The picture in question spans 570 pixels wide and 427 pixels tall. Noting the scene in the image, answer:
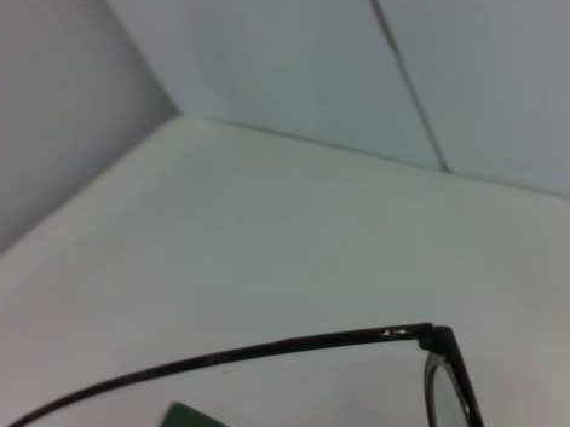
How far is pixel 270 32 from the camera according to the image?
1.935ft

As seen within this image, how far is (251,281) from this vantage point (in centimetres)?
55.7

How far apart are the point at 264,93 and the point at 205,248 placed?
0.526 feet

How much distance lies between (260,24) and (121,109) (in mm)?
248

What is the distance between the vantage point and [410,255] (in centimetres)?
50.5

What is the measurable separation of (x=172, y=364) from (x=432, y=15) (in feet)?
0.97

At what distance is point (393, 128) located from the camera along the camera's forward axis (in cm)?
56.8

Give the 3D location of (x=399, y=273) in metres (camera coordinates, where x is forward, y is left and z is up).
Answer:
(0.496, -0.078, -0.041)

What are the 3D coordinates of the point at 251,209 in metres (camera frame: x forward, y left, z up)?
(0.634, 0.029, 0.003)

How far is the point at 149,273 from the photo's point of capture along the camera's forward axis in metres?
0.62

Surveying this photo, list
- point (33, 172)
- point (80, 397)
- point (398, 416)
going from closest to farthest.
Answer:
point (398, 416) → point (80, 397) → point (33, 172)

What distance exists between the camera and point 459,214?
1.688ft

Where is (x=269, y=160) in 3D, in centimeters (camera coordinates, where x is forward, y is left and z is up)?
(68.3, 1.5, 5.0)

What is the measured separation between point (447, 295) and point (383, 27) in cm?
18.1

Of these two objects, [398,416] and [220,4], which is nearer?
[398,416]

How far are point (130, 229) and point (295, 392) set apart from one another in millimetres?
300

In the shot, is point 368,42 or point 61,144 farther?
point 61,144

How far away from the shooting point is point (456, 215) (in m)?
0.52

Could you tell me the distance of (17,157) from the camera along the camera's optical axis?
2.329ft

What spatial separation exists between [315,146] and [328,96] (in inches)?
2.99

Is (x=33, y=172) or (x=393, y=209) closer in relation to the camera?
(x=393, y=209)

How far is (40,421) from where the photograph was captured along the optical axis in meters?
0.54

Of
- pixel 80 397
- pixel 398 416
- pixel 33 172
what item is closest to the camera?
pixel 398 416
